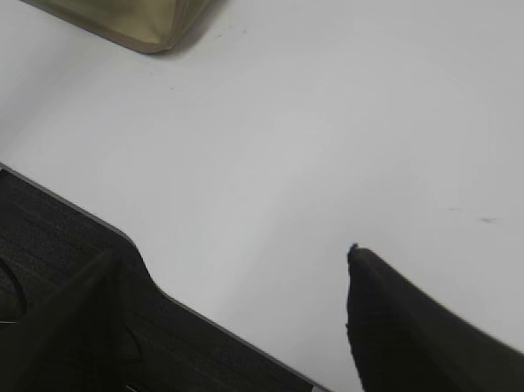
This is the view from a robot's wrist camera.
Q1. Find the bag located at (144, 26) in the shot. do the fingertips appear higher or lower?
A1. Lower

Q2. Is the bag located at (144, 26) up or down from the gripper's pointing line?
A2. Up

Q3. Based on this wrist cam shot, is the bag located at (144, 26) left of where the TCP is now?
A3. Yes

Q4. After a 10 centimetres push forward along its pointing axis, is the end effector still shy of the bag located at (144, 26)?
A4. Yes

